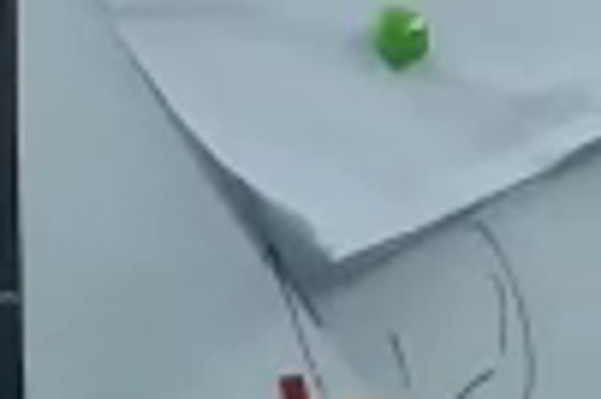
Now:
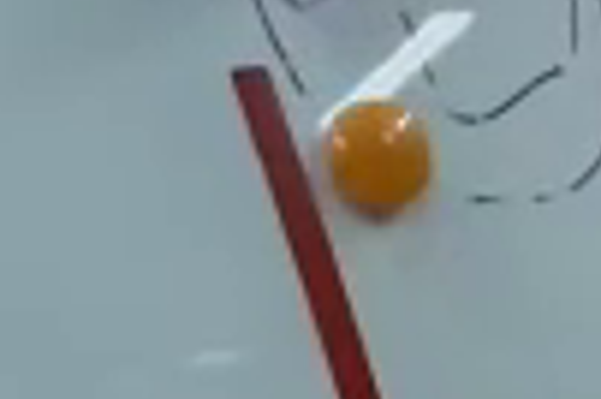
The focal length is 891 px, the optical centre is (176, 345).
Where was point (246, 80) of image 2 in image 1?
[289, 385]
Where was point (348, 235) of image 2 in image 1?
out of view
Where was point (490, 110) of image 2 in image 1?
out of view
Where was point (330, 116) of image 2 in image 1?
out of view
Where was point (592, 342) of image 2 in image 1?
out of view
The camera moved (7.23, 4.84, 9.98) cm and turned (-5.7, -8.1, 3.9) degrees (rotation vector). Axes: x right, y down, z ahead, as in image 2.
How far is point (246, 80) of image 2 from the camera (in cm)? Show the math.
In image 1: (289, 385)
Lens distortion: too large to triangulate
Depth ≈ 23.3 cm
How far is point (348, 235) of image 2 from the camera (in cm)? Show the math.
In image 1: out of view, so can't triangulate
Depth ≈ 23.1 cm
